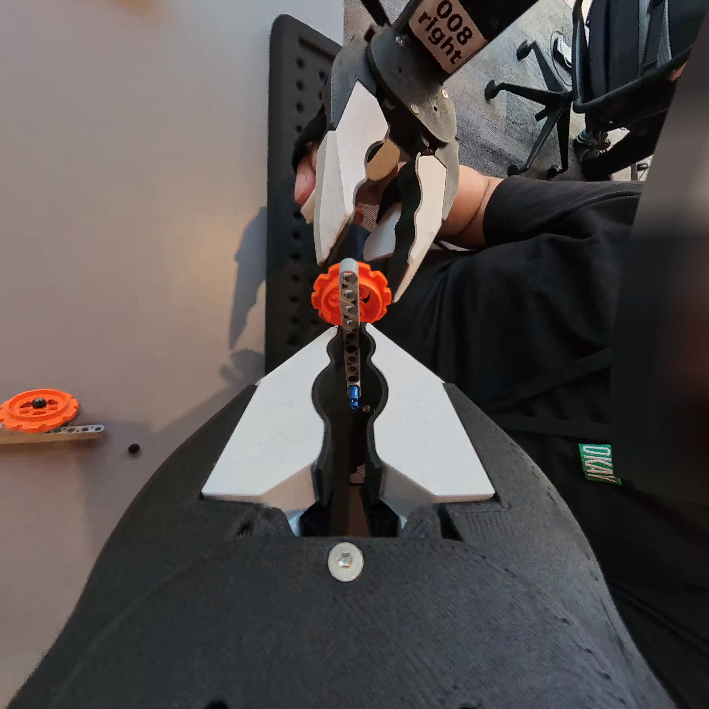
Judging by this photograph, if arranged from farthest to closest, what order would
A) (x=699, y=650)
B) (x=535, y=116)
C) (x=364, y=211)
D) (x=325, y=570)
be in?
1. (x=535, y=116)
2. (x=364, y=211)
3. (x=699, y=650)
4. (x=325, y=570)

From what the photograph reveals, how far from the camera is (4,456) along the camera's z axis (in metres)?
0.218

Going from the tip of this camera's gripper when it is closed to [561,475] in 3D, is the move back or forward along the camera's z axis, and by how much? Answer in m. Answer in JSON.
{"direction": "forward", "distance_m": 0.116}

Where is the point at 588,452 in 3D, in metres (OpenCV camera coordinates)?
(0.202, 0.084, 0.257)

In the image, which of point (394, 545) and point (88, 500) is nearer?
point (394, 545)

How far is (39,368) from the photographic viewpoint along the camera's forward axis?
0.739ft

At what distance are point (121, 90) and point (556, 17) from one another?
2.714 metres

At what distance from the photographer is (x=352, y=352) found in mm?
146

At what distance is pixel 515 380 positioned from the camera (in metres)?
0.302

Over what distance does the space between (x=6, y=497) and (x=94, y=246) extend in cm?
19.9

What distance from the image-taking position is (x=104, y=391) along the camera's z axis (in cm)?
24.5

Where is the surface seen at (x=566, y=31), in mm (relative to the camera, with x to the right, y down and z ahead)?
(1283, -1952, 1798)

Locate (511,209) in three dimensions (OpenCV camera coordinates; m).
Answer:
(0.191, -0.176, 0.362)

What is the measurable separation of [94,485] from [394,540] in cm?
30.1

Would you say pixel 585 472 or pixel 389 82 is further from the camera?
pixel 585 472

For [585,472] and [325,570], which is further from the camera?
[585,472]

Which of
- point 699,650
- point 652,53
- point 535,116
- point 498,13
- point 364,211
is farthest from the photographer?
point 535,116

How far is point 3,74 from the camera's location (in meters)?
0.209

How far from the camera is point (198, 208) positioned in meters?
0.274

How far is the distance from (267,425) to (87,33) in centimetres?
35.8

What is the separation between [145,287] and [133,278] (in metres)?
0.011

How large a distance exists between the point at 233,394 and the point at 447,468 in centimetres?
26.8

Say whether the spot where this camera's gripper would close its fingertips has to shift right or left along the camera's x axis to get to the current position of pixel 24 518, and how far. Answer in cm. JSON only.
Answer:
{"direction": "left", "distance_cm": 24.8}

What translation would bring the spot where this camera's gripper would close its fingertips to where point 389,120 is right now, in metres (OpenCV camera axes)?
(0.021, -0.125, 0.025)

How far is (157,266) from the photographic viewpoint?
26.0cm

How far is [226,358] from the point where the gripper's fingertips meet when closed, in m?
0.188

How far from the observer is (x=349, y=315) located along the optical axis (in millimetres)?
127
